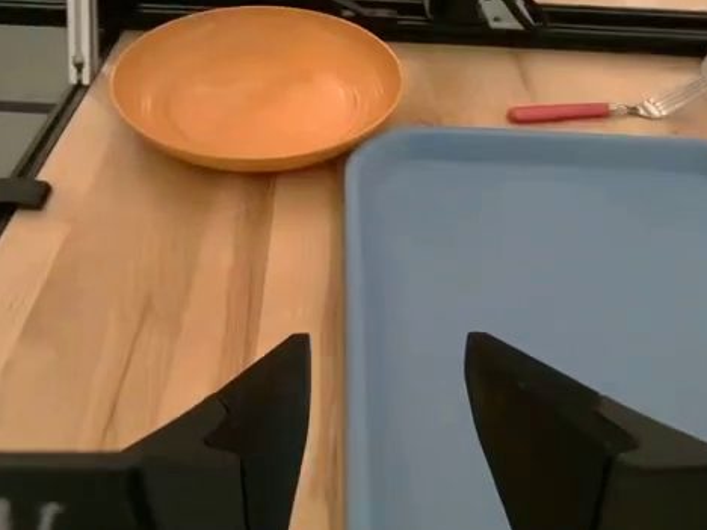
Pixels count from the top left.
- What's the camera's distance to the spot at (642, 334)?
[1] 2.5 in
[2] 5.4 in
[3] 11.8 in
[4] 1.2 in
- [3]
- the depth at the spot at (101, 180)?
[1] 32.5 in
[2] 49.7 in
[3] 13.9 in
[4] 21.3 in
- [3]
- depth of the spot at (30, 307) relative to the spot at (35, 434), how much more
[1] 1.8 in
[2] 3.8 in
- [1]
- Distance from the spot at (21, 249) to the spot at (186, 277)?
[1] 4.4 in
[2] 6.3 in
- [1]
